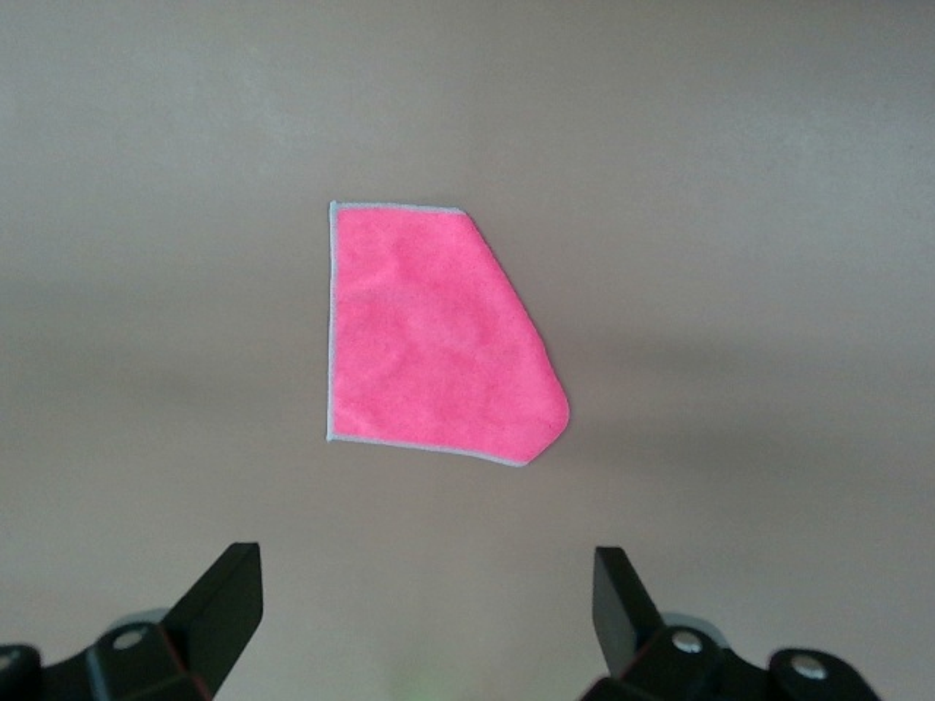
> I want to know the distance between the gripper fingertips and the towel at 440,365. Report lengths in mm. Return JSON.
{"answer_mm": 383}
